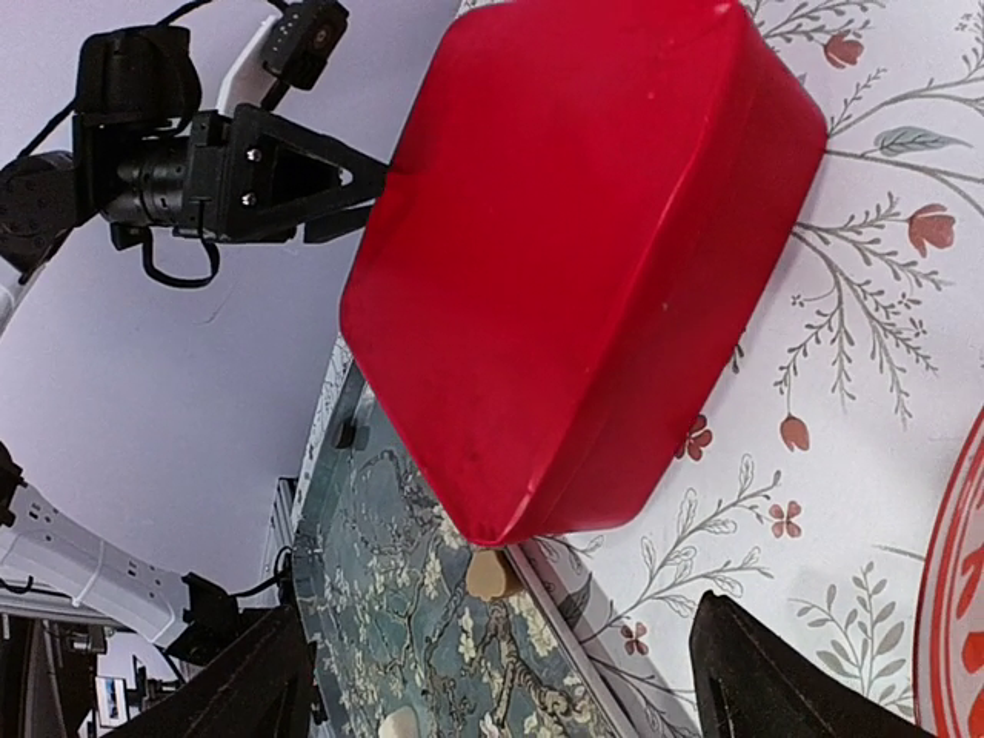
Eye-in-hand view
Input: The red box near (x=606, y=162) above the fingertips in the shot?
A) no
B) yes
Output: B
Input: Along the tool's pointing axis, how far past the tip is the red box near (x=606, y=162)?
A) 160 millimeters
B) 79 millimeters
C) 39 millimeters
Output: B
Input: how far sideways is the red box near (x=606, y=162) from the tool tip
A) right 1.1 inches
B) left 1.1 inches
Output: A
